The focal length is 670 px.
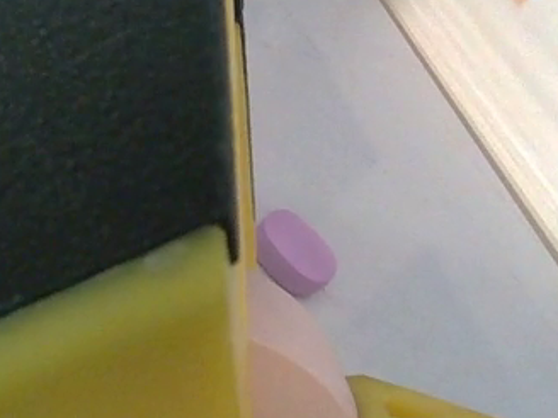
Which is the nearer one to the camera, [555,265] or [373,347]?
[373,347]

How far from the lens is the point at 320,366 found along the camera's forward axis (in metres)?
0.073

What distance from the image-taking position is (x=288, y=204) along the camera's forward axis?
505mm

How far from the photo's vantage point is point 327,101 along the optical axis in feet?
2.046

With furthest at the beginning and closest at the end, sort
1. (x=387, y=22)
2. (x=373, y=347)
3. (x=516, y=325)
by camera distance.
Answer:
(x=387, y=22)
(x=516, y=325)
(x=373, y=347)

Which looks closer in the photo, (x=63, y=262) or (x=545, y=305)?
(x=63, y=262)

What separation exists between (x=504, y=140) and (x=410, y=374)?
1.102 feet

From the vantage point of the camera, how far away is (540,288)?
23.97 inches

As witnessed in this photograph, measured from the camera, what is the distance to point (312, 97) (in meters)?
0.612

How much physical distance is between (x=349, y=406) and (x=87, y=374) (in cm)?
3.2

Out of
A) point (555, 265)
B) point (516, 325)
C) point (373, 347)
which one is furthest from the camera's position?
point (555, 265)

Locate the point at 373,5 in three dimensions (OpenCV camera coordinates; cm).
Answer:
(11.1, -24.3, 80.9)

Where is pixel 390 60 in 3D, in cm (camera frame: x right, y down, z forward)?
(11.8, -16.2, 73.9)

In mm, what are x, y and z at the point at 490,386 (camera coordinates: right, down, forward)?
(145, 123, 499)

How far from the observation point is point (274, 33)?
2.135 ft

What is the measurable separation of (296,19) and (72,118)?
67.5 centimetres

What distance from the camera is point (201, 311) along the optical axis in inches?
1.96

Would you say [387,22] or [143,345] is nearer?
[143,345]

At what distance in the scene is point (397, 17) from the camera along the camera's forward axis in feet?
2.697

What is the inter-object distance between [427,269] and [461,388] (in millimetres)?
97

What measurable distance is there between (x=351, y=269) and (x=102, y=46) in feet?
1.510

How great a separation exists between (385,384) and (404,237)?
47.3 cm

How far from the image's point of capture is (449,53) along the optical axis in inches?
30.06
